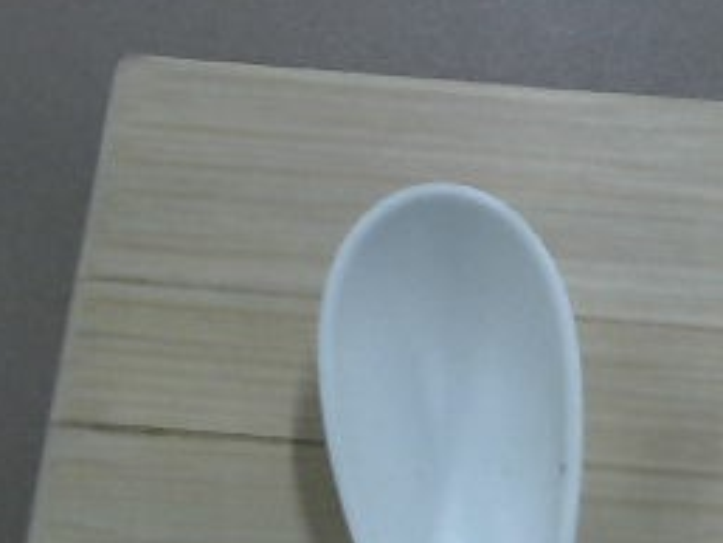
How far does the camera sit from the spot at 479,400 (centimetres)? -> 18.3 centimetres.
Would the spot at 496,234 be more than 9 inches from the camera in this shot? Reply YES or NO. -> NO.
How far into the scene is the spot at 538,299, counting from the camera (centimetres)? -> 18.1 centimetres.
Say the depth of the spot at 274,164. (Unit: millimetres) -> 209 millimetres.
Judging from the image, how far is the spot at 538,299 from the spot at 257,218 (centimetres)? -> 4.9 centimetres.
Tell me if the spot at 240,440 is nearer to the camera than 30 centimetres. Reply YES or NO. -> YES.
